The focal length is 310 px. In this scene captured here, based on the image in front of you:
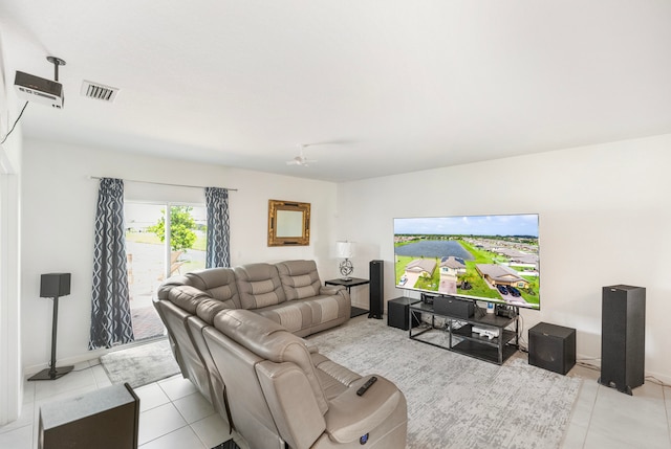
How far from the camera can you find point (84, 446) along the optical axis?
4.00ft

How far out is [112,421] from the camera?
1280mm

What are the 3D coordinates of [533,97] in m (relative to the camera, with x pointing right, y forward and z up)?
(1.46, 2.28, 0.94)

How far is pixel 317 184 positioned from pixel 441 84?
4326mm

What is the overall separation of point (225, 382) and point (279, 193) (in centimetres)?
399

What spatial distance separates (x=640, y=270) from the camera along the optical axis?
3.26 meters

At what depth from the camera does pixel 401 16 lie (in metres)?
1.40

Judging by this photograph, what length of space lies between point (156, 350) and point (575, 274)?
17.1 feet

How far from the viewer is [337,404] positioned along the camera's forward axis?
172cm

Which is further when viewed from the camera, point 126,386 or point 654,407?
point 654,407

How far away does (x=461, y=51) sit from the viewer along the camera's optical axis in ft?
5.56

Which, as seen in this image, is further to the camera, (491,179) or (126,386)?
(491,179)

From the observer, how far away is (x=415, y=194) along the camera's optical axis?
204 inches

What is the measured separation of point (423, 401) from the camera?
9.20ft

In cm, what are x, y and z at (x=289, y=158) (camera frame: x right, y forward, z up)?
(-63, 429, 92)

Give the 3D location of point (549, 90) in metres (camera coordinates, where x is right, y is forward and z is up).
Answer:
(1.49, 2.15, 0.93)

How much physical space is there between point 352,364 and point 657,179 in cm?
375

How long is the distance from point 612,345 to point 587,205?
1528 millimetres

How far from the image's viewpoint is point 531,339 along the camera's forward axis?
11.6 feet

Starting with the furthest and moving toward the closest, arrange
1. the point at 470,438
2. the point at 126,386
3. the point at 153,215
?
the point at 153,215
the point at 470,438
the point at 126,386

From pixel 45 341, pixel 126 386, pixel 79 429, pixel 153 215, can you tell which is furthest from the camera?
pixel 153 215

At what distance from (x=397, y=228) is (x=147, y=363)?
3690 millimetres

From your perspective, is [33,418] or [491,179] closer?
[33,418]
